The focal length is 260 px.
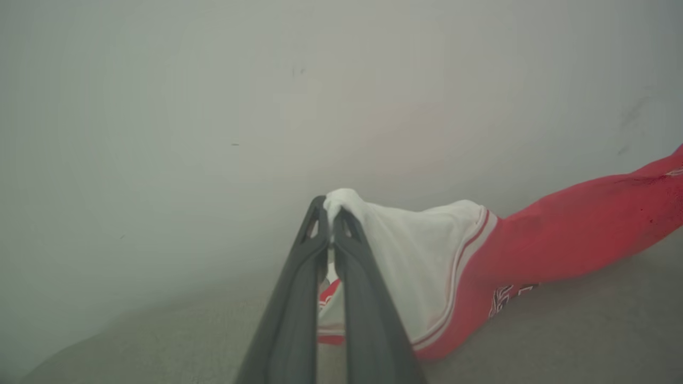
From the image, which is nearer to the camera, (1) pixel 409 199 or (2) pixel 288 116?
(2) pixel 288 116

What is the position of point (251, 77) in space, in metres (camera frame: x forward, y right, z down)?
(0.372, -0.130, -0.152)

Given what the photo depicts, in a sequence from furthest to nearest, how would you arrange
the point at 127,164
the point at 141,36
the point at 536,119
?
the point at 536,119, the point at 127,164, the point at 141,36

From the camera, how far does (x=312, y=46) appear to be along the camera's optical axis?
369mm

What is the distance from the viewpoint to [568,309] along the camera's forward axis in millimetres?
273

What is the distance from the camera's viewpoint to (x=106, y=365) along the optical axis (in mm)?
265

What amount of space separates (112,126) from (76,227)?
0.204 meters

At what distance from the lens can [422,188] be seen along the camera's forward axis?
1.615 feet

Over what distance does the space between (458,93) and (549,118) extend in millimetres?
204

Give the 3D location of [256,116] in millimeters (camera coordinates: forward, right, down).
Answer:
(395, -129, -101)

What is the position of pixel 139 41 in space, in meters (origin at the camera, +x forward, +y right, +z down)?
(0.332, -0.269, -0.188)

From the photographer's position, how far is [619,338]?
0.236 metres

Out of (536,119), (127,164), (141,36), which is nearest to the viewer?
(141,36)

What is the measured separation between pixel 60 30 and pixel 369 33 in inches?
16.14

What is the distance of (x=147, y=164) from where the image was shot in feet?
1.306

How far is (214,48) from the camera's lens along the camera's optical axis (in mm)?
350

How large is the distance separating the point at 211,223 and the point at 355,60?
1.185ft

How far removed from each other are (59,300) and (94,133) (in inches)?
14.76

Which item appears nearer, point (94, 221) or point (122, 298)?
point (94, 221)

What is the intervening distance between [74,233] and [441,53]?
2.225 ft

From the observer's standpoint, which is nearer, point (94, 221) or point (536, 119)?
point (94, 221)

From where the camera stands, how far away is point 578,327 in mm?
252

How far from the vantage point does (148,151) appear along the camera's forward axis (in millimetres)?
390
